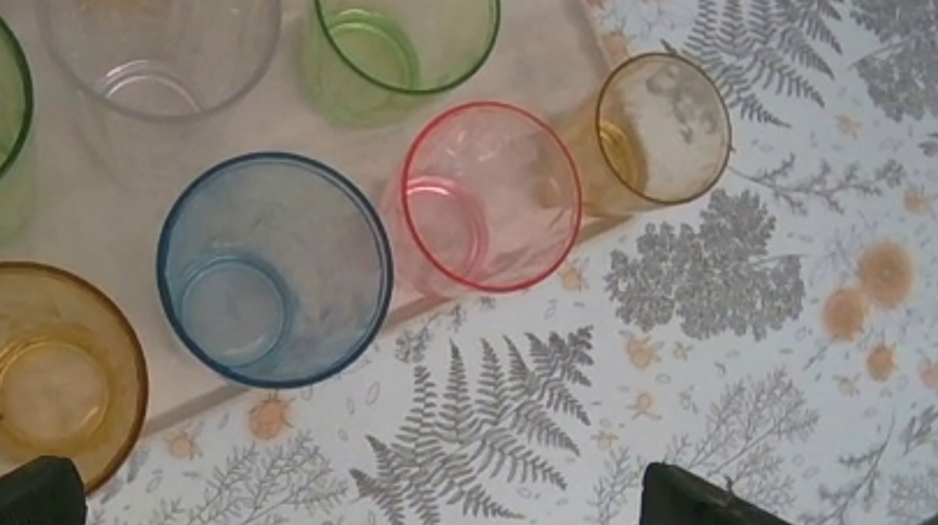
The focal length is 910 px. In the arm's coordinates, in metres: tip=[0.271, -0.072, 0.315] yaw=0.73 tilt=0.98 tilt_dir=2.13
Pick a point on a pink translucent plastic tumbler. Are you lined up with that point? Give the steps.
Pink translucent plastic tumbler: at (480, 206)
Going straight down, the gripper lands at: (217, 459)
Error right in the picture ≈ 0.130 m
Error up in the picture ≈ 0.129 m
Picture right, in the arm's axes = (cos(yaw), sin(yaw)) = (cos(0.73), sin(0.73)) = (0.745, 0.667)
Picture up, in the arm's axes = (-sin(yaw), cos(yaw)) = (-0.667, 0.745)
Move = error right × picture right + error up × picture up = 0.130 × (0.745, 0.667) + 0.129 × (-0.667, 0.745) = (0.011, 0.183) m
Target = tip + move = (0.271, -0.072) + (0.011, 0.183) = (0.282, 0.111) m
Length of the move = √(0.011² + 0.183²) = 0.183 m
Lined up (within 0.02 m)? 0.183 ≥ 0.02, so no
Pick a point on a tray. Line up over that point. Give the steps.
Tray: at (105, 195)
Going straight down, the gripper lands at: (217, 459)
Error right in the picture ≈ -0.056 m
Error up in the picture ≈ 0.128 m
Picture right, in the arm's axes = (cos(yaw), sin(yaw)) = (cos(0.73), sin(0.73)) = (0.745, 0.667)
Picture up, in the arm's axes = (-sin(yaw), cos(yaw)) = (-0.667, 0.745)
Move = error right × picture right + error up × picture up = -0.056 × (0.745, 0.667) + 0.128 × (-0.667, 0.745) = (-0.127, 0.058) m
Target = tip + move = (0.271, -0.072) + (-0.127, 0.058) = (0.144, -0.014) m
Length of the move = √((-0.127)² + 0.058²) = 0.140 m
Lined up to begin with (within 0.02 m)? 0.140 ≥ 0.02, so no
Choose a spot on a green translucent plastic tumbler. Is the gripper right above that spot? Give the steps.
Green translucent plastic tumbler: at (401, 17)
Going straight down, the gripper lands at: (217, 459)
Error right in the picture ≈ 0.090 m
Error up in the picture ≈ 0.228 m
Picture right, in the arm's axes = (cos(yaw), sin(yaw)) = (cos(0.73), sin(0.73)) = (0.745, 0.667)
Picture up, in the arm's axes = (-sin(yaw), cos(yaw)) = (-0.667, 0.745)
Move = error right × picture right + error up × picture up = 0.090 × (0.745, 0.667) + 0.228 × (-0.667, 0.745) = (-0.085, 0.230) m
Target = tip + move = (0.271, -0.072) + (-0.085, 0.230) = (0.186, 0.158) m
Length of the move = √((-0.085)² + 0.230²) = 0.245 m
Lined up (within 0.02 m)? 0.245 ≥ 0.02, so no
